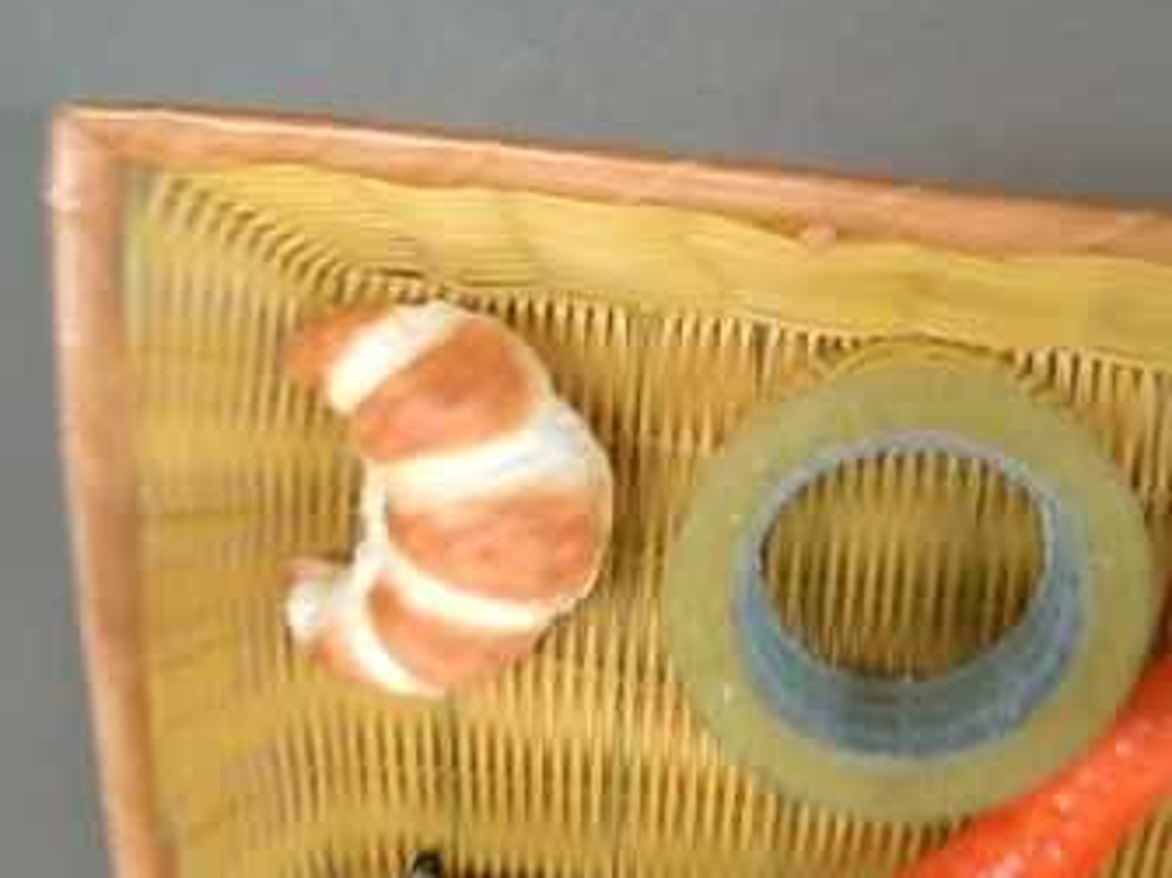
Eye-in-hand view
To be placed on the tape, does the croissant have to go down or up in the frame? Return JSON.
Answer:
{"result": "down"}
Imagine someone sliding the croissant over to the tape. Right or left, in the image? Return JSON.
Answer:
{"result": "right"}
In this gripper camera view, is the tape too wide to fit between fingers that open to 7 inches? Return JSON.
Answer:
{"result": false}
